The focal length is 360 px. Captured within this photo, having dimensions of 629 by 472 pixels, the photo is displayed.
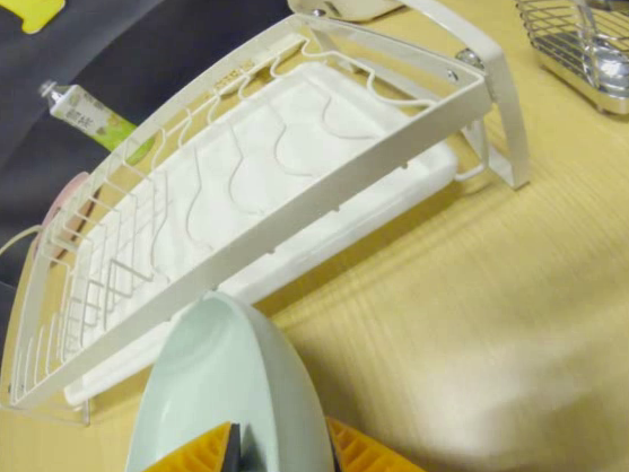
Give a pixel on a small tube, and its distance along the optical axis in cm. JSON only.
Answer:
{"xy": [93, 115], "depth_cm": 40.6}

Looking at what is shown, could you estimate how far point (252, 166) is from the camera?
0.295 meters

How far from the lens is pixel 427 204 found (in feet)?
0.629

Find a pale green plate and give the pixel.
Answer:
[233, 400]

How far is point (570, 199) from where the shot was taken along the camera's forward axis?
0.477 ft

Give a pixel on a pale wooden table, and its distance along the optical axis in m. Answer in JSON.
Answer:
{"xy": [561, 297], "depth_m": 0.125}

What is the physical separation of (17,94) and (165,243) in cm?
61.5

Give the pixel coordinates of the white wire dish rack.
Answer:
[244, 195]

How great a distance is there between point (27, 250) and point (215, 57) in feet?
2.405

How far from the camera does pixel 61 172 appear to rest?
668mm

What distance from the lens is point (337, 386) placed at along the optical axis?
0.159m

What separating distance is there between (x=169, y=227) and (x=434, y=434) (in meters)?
0.283

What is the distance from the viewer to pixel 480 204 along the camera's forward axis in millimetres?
173

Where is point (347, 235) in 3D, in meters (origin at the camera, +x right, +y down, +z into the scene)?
(0.016, -0.001, 0.182)

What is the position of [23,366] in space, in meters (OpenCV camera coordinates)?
(-0.238, 0.114, 0.207)

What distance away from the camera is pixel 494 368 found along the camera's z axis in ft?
0.411

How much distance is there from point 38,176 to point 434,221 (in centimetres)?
84.3

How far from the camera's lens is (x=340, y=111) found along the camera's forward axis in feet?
0.905

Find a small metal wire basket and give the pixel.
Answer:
[594, 49]

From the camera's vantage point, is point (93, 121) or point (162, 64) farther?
point (162, 64)

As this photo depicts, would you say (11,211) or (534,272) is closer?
(534,272)

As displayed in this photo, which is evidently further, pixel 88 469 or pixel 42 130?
pixel 42 130
